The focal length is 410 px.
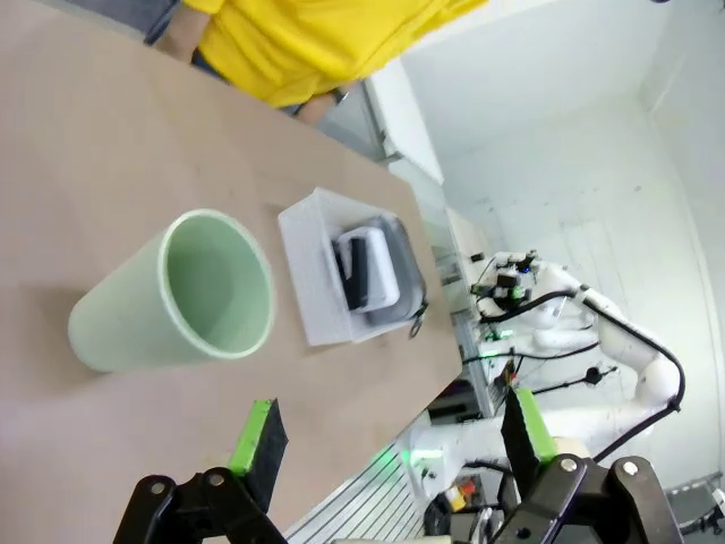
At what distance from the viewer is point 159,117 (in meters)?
0.41

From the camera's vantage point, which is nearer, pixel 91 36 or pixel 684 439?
pixel 91 36

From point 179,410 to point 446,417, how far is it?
2303 millimetres

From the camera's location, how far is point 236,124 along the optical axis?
21.03 inches

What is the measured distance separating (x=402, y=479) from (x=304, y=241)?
724 mm

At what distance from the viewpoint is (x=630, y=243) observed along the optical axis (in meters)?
2.98

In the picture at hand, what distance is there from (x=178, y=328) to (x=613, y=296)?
3.63 m

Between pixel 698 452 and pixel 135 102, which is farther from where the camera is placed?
pixel 698 452

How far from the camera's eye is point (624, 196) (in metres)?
2.99

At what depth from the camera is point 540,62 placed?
2.41 m

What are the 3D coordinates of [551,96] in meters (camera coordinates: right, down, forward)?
(1.523, -1.466, 2.856)

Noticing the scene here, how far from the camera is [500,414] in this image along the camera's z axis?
2.13 m

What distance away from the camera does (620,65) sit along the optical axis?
7.924 feet

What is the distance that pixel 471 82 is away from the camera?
2.59 m

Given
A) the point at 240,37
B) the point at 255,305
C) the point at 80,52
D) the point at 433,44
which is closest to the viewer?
the point at 255,305

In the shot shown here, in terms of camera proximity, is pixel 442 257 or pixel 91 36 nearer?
pixel 91 36

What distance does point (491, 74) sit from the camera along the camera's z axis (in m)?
2.51

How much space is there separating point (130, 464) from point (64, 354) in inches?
4.13

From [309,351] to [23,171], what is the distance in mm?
411

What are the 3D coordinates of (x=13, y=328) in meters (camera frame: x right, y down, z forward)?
(-0.257, 0.037, 0.221)

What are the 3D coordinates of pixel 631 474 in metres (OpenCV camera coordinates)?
(0.067, 0.049, 0.078)

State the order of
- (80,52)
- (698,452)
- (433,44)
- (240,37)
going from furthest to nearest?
(698,452) → (433,44) → (240,37) → (80,52)

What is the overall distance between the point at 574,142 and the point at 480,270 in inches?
75.07
